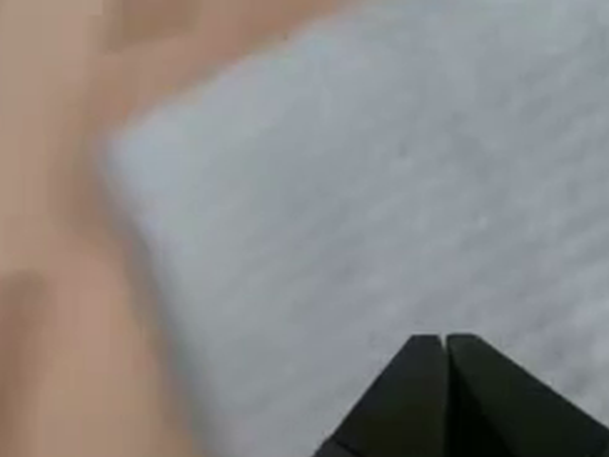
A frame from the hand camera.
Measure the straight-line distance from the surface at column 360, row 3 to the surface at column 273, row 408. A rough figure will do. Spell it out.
eleven centimetres

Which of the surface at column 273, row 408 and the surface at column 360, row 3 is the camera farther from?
the surface at column 360, row 3

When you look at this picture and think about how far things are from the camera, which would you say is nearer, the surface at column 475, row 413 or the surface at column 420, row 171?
the surface at column 475, row 413

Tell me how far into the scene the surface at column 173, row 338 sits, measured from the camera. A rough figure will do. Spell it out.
twenty centimetres

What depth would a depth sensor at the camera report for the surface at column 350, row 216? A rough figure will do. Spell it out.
nineteen centimetres

